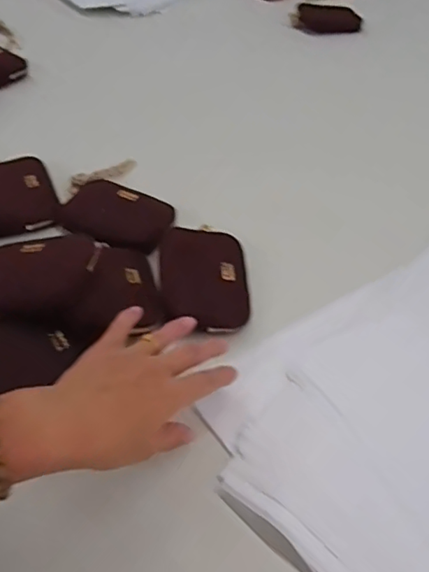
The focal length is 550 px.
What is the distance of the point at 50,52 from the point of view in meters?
0.954

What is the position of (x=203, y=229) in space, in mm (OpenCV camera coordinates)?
(-11, -58, 564)

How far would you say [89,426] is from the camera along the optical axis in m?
0.326

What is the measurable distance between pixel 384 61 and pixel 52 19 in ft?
1.844

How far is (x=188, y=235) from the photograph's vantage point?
1.807 ft

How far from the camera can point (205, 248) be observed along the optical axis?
0.537 m

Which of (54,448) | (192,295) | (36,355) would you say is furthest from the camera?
(192,295)

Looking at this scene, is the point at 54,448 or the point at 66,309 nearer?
the point at 54,448

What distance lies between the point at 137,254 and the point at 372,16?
72.3 cm

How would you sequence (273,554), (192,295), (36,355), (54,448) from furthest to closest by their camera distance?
(192,295) → (36,355) → (273,554) → (54,448)

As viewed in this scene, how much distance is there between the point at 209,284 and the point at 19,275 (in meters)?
0.168

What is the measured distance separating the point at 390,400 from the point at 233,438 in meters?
0.159

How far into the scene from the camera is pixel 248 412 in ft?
1.433

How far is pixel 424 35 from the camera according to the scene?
942mm

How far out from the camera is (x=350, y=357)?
0.490 metres

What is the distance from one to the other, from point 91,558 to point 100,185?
14.50 inches

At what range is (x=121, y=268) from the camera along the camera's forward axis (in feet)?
1.623

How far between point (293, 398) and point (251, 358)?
0.049 m

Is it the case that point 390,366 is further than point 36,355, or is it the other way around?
point 390,366

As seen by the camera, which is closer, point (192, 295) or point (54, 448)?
point (54, 448)

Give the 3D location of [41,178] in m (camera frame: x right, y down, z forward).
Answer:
(-0.190, -0.118, 0.604)

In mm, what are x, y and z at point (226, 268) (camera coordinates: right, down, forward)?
(11, -16, 522)

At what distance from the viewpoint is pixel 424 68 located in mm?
887
